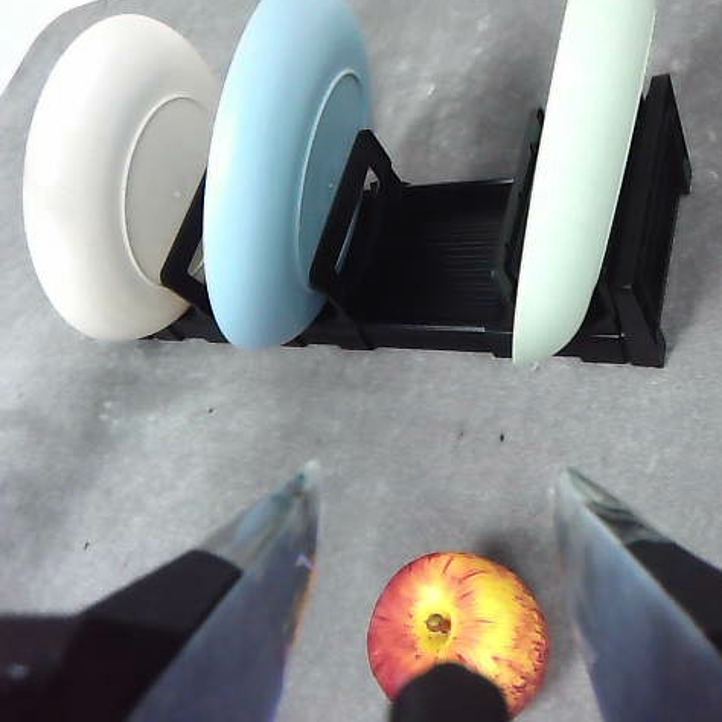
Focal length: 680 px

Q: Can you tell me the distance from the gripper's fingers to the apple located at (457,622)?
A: 16.5 cm.
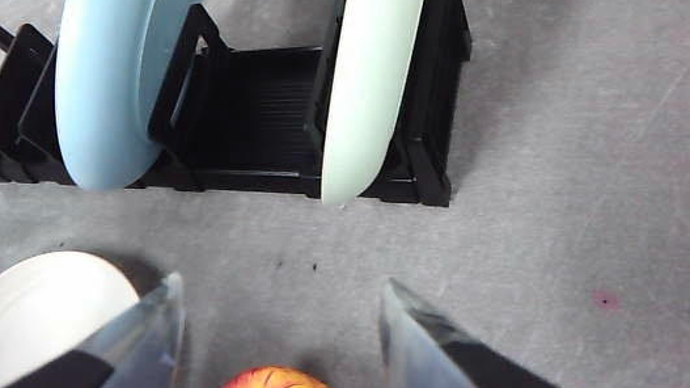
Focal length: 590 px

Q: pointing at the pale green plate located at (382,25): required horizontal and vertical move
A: Right 3.8 cm / up 4.7 cm.
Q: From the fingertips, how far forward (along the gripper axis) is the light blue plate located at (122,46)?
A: 19.0 cm.
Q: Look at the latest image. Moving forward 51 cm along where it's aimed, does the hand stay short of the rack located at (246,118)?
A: Nope.
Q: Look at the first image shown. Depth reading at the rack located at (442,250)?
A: 43.9 cm.
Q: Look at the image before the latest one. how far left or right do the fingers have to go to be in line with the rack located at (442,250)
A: Right 0.3 cm.
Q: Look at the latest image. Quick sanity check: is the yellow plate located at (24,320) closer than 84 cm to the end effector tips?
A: Yep.
